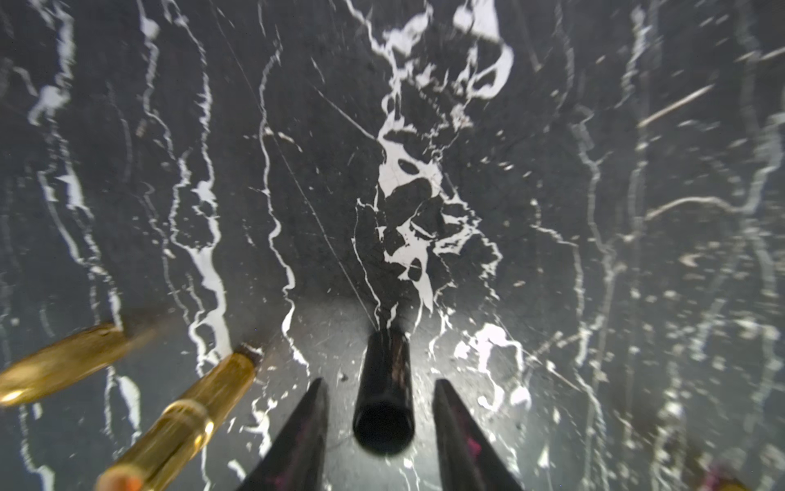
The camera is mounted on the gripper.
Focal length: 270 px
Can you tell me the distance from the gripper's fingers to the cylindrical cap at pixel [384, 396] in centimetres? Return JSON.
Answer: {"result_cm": 0.8}
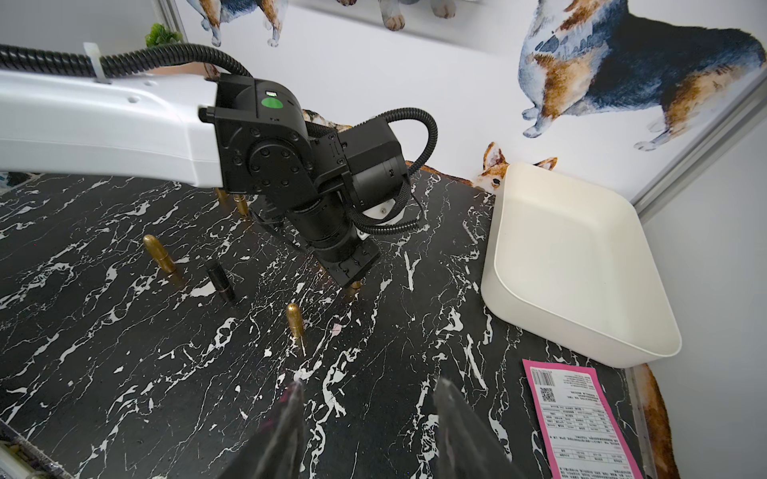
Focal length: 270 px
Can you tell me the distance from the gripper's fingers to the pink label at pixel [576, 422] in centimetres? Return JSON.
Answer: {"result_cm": 40.9}
